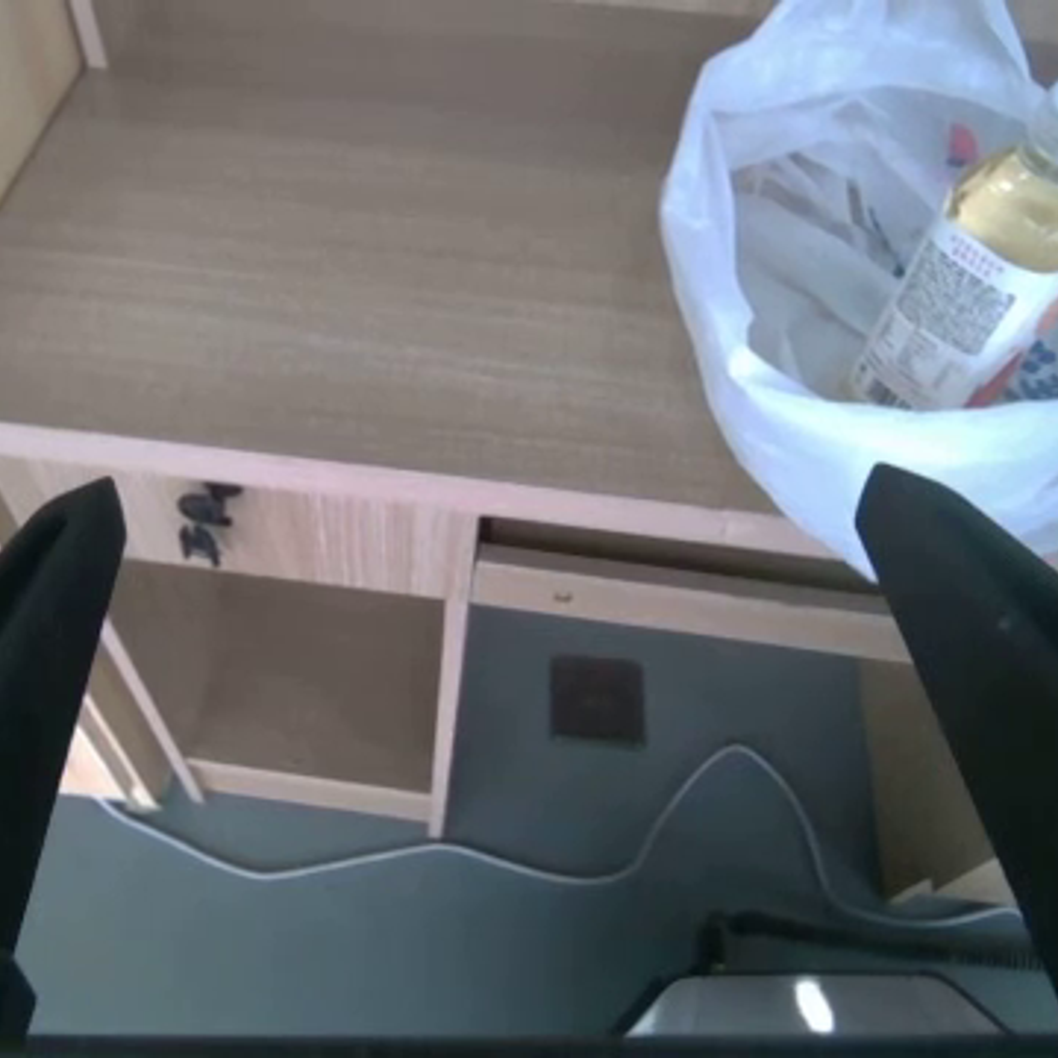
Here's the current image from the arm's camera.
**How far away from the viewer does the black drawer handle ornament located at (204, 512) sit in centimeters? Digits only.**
52.4

